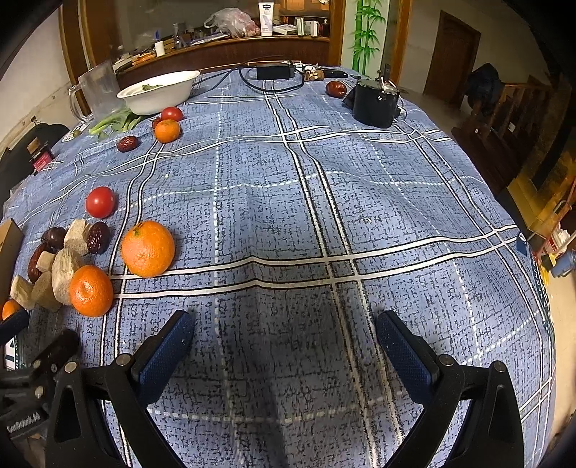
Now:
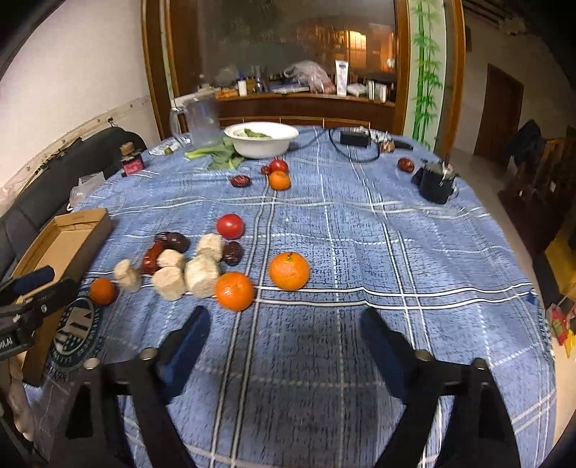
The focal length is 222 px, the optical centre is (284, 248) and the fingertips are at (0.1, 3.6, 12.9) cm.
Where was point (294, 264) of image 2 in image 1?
[142, 240]
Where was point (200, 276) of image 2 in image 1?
[57, 280]
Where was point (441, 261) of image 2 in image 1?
[389, 198]
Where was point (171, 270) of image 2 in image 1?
[45, 277]
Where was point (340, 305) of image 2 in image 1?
[220, 291]
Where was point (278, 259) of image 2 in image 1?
[126, 237]
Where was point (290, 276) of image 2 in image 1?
[139, 259]
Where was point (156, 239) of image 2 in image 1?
[41, 241]
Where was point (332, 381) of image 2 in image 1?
[217, 414]
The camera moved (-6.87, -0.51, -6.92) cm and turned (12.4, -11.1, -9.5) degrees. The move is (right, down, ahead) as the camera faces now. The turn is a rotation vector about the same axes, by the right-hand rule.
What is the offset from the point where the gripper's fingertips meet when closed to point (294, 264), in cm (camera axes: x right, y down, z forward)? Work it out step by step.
Same point in image 1: (142, 240)
Lens distortion: too large to triangulate
Depth ~ 19.2 cm
Right of the camera = (x - centre x) * depth / focal length = (294 - 284) * 19.2 / 222 = 0.9 cm
Down from the camera = (y - centre y) * depth / focal length = (264 - 248) * 19.2 / 222 = 1.4 cm
From the fingertips = (right, down, depth) - fingertips = (0.9, 1.4, 19.2) - (0.1, 3.6, 12.9) = (0.8, -2.2, 6.3) cm
Between the fingers? no
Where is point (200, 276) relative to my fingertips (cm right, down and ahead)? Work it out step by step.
Same point in image 1: (57, 280)
Lens distortion: too large to triangulate
Depth ~ 18.4 cm
Right of the camera ~ -7.4 cm
Down from the camera ~ 2.5 cm
From the fingertips = (right, down, depth) - fingertips = (-7.4, 2.5, 18.4) - (0.1, 3.6, 12.9) = (-7.5, -1.1, 5.5) cm
Between the fingers? no
